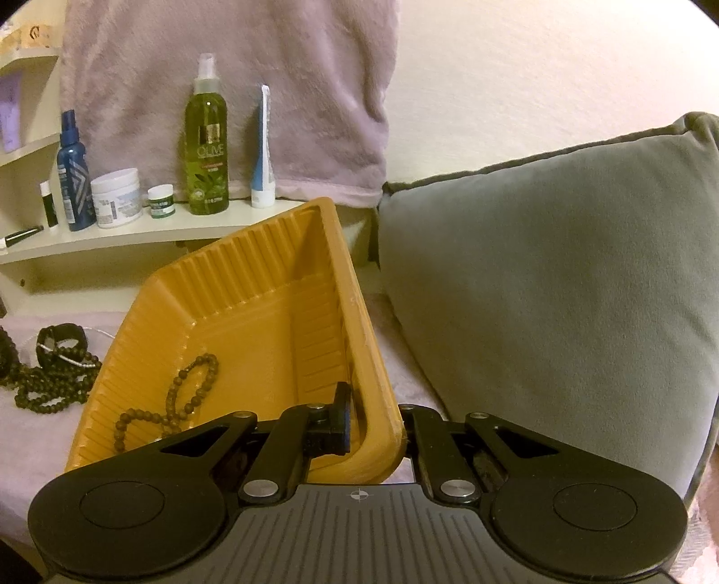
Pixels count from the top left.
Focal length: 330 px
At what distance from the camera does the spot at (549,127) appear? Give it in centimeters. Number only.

41.6

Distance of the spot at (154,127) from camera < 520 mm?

yes

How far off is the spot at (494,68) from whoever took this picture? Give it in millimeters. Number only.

355

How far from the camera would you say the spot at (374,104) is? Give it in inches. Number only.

13.2

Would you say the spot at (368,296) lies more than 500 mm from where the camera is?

no

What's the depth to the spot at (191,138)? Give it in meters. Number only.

0.288

